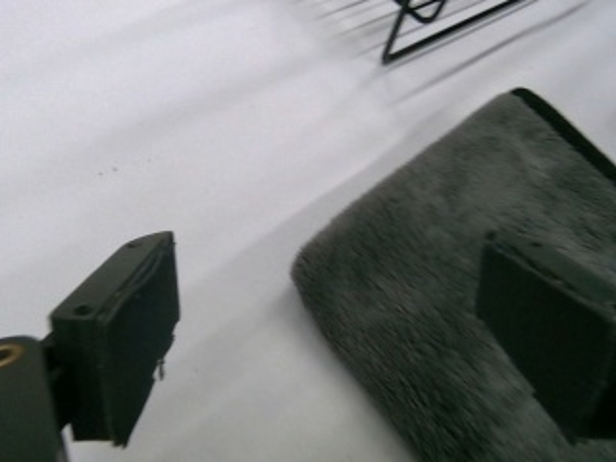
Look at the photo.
Along the camera's viewing axis, the point at (359, 303) is 151 mm out.
The range from the camera to the point at (362, 95) is 229 mm.
Of the point at (593, 324) and the point at (74, 278), the one nearer the lens is the point at (593, 324).
Seen from the camera, the point at (35, 343) lies at a depth of 63 mm.
From the point at (258, 72) to the point at (359, 303) it is 139 mm.
